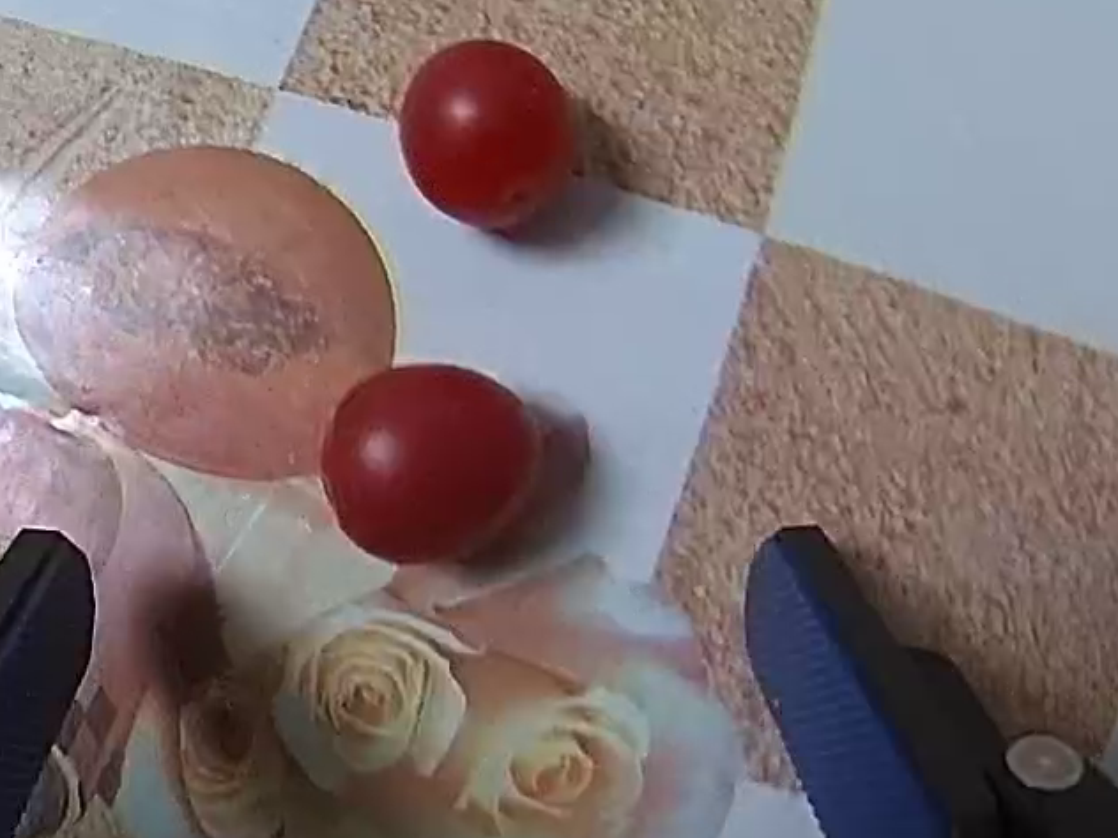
How much jaw opening does the red cherry tomato at 427,451 require? Reply in plain English.
The width of the red cherry tomato at 427,451 is 24 millimeters.
